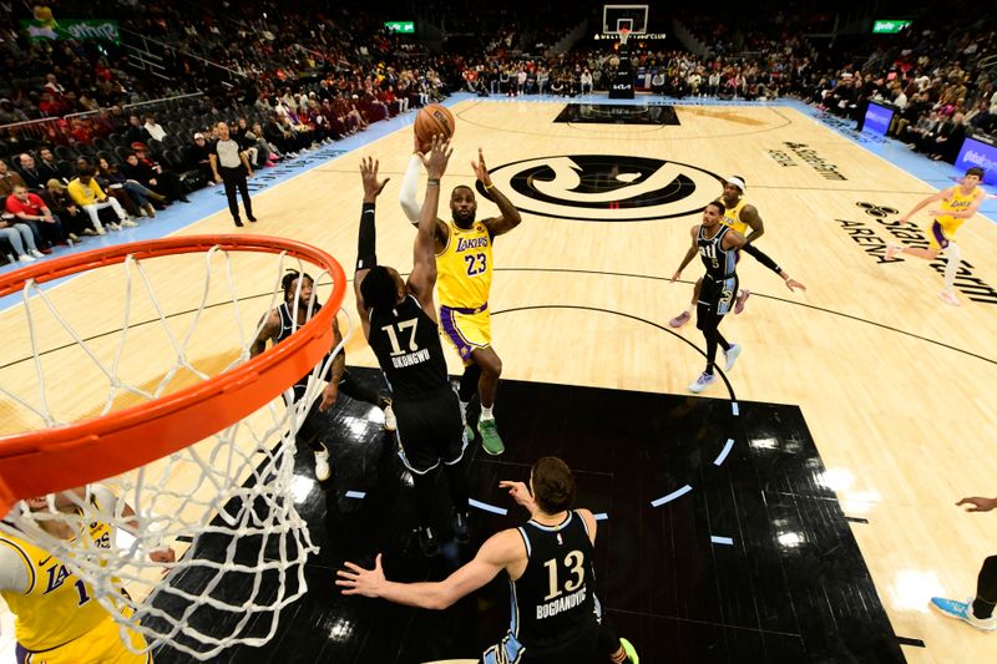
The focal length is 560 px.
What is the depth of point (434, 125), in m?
3.923
